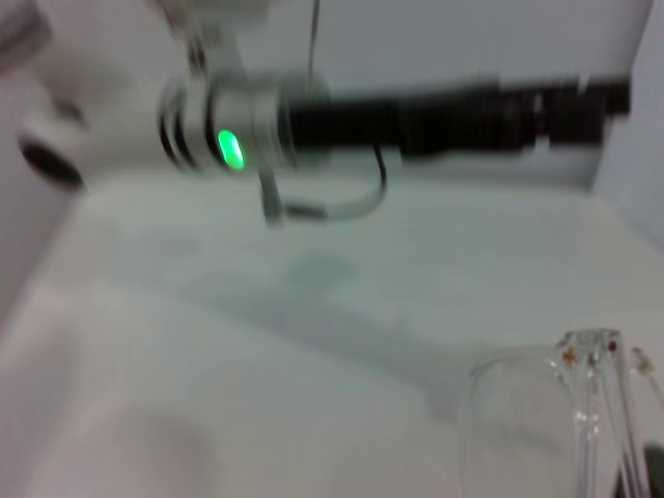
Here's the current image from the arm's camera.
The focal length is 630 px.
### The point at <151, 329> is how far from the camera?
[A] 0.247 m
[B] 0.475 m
B

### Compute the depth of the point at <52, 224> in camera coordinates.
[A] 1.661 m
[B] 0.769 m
B

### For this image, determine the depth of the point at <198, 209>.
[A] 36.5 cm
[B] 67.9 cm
B

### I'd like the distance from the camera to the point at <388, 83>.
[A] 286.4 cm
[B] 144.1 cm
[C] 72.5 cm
C

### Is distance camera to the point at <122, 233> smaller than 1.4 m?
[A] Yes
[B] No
A

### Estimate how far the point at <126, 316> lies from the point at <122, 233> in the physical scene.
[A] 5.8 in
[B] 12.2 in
A

